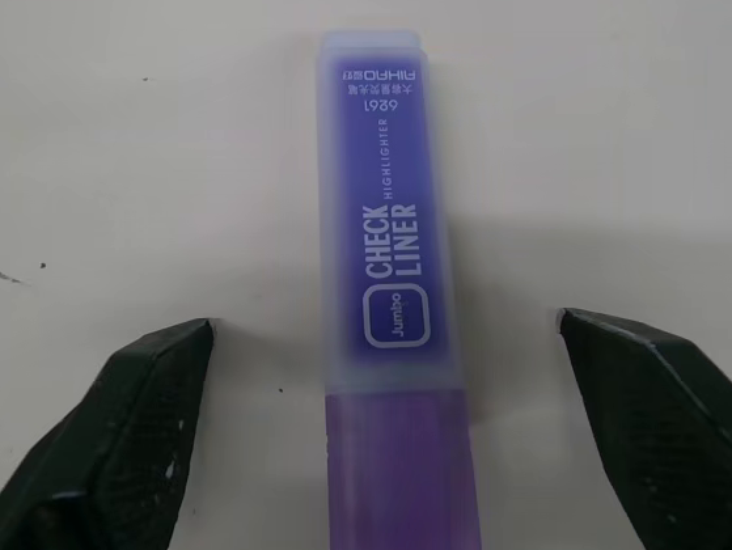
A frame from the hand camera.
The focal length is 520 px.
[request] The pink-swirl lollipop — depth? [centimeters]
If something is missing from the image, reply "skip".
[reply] skip
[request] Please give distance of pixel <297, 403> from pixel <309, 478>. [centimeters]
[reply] 1.4 cm
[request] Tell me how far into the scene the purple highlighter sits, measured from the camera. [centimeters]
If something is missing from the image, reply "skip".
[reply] 8.7 cm or so.
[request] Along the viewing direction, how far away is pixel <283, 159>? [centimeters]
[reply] Around 11.2 cm.
